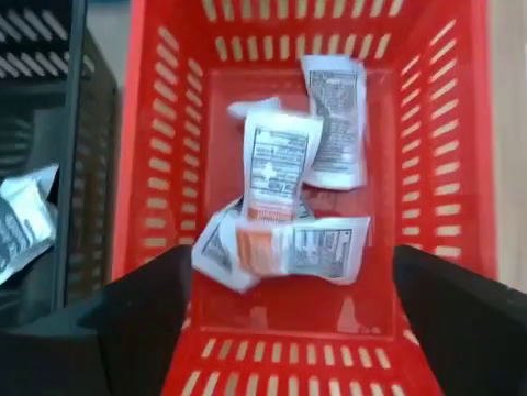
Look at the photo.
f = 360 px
<question>Considering the single crumpled packet and the red tray @ (x=447, y=165), which is closer to the gripper's fingertip position?
(A) the red tray
(B) the single crumpled packet</question>
<answer>A</answer>
<question>With respect to the red tray @ (x=447, y=165), is the black tray @ (x=75, y=165) on the right or the left as seen in the photo?
(A) right
(B) left</question>
<answer>B</answer>
<question>i'm wondering: would 0.03 m forward take the fingertips past the black tray @ (x=75, y=165)?
(A) Yes
(B) No</question>
<answer>A</answer>
